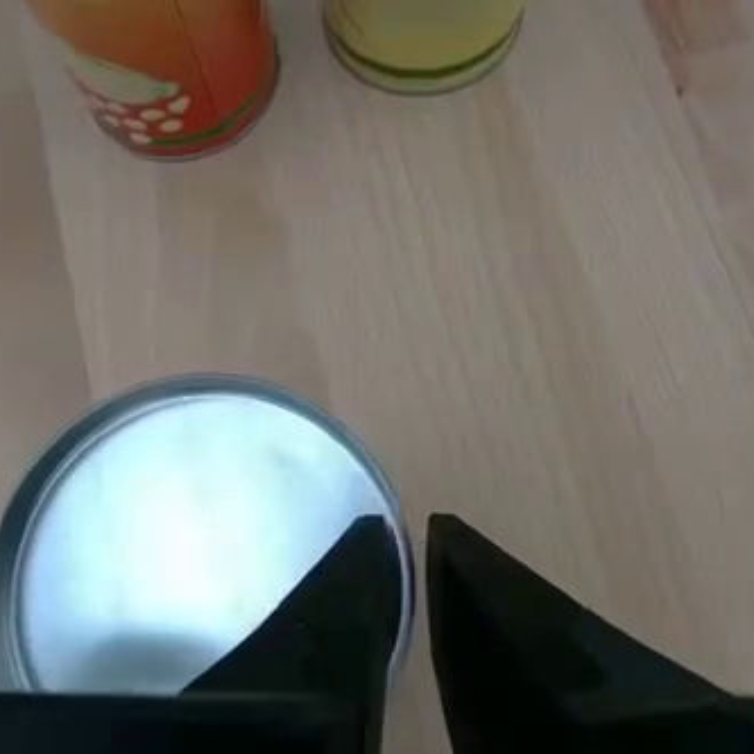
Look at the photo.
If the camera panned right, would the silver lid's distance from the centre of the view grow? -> yes
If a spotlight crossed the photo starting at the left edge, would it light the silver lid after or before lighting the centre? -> before
